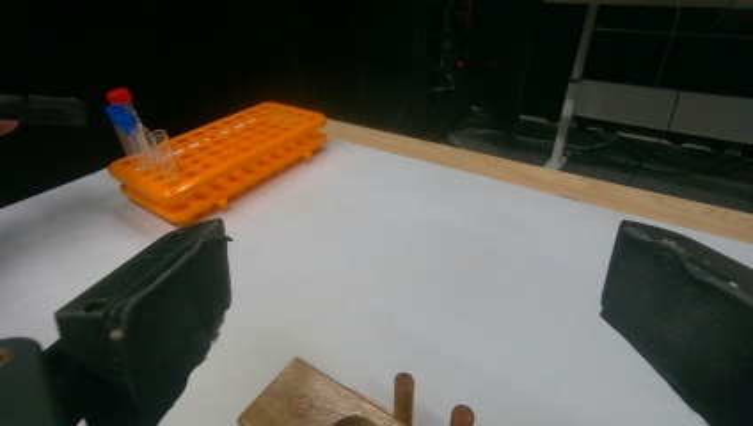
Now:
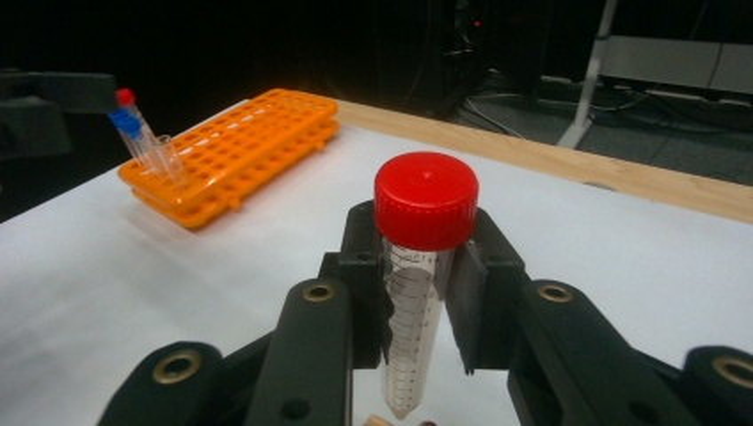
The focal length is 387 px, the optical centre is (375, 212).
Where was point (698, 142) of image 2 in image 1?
[665, 181]
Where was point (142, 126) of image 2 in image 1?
[138, 124]
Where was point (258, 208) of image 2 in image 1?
[245, 208]
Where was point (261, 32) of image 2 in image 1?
[254, 60]
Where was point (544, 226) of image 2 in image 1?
[518, 229]
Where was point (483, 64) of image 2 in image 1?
[466, 102]
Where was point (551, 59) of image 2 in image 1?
[529, 100]
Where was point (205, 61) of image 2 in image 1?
[197, 83]
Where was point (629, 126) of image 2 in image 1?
[602, 164]
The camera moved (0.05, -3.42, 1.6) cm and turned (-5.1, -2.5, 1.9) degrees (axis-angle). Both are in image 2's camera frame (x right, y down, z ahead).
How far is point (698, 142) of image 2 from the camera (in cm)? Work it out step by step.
Match in image 1: (665, 181)
Lens distortion: small
Without the rotation = (665, 181) rotated by (5.1, 2.5, -1.9) degrees = (694, 134)
Disparity in y = 134 - 142 = -8 px, too small to triangulate
Depth by eye: about 148.9 cm
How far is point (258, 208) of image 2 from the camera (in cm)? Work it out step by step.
Match in image 1: (245, 208)
Lens distortion: small
Without the rotation = (245, 208) rotated by (5.1, 2.5, -1.9) degrees = (262, 178)
Disparity in y = 178 - 208 = -30 px
Pixels from centre = 178 - 212 = -34 px
Depth = (focal length * move down - pixels from centre * move ahead) / disparity = (387 * (-3.42) - (-34) * 1.6) / (-30) = (-1323.54 - (-54.4)) / (-30) = -1269.14 / (-30) = 42.3 cm
